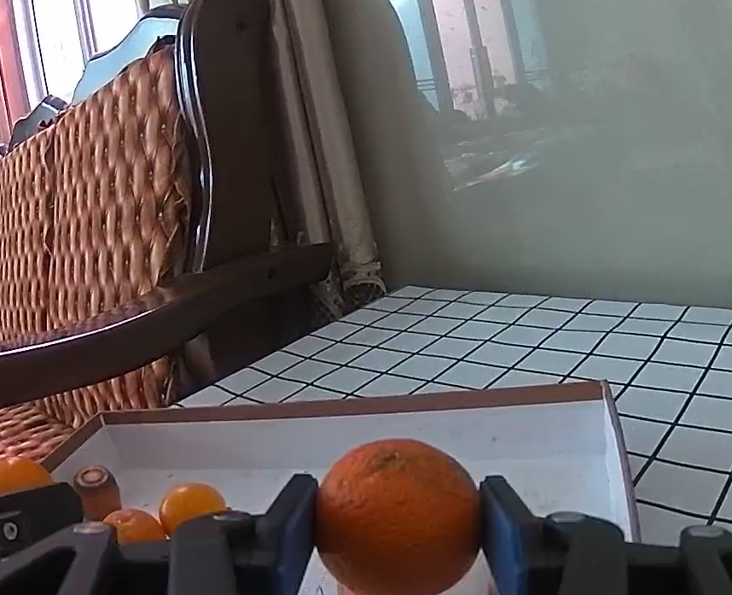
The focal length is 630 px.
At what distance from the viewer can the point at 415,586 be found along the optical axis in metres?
0.116

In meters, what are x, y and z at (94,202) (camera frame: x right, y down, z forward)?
(-0.385, -0.138, 0.843)

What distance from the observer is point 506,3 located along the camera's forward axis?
57.0 centimetres

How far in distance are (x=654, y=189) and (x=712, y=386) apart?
22.5cm

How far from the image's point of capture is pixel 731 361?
0.390m

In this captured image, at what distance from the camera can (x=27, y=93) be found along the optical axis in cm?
175.9

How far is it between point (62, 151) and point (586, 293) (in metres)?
0.842

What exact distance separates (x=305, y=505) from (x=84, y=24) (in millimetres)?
1568

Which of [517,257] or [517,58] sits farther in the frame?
[517,257]

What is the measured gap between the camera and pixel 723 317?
46.2cm

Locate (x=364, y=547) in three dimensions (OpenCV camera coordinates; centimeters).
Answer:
(-0.1, 4.8, 11.6)

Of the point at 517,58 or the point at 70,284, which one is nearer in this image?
the point at 517,58

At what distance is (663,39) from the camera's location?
47.7cm

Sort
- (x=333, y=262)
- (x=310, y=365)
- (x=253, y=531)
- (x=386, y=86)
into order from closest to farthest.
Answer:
(x=253, y=531)
(x=310, y=365)
(x=386, y=86)
(x=333, y=262)

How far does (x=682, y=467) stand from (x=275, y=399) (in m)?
0.310

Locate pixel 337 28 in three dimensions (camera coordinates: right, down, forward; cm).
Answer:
(-3.7, -32.5, 72.4)

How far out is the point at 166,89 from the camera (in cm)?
69.3

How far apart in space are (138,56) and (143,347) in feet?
1.528

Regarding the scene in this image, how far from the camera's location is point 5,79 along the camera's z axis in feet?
5.581

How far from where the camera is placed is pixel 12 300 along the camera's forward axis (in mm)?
1176

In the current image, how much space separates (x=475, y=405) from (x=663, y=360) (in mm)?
175

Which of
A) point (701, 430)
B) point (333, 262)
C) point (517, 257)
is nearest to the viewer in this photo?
point (701, 430)

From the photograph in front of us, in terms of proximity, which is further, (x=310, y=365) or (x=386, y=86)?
(x=386, y=86)
